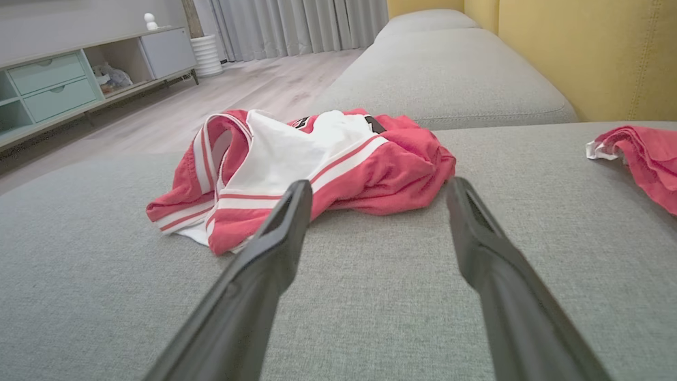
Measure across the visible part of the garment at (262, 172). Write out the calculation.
Actual size ≈ 24.5 cm
Edges: (158, 197), (432, 134)
Size in the image = √((432 − 158)² + (197 − 134)²) = 281 px
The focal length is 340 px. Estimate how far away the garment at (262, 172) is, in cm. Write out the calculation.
Distance from the camera = focal length × actual size / size in the image = 340 × 24.5 / 281 = 29.6 cm
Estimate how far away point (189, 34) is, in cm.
311.5
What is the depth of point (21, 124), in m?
1.637
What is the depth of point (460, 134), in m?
0.434
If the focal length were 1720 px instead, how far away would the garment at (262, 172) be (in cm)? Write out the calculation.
Distance from the camera = focal length × actual size / size in the image = 1720 × 24.5 / 281 = 150.0 cm
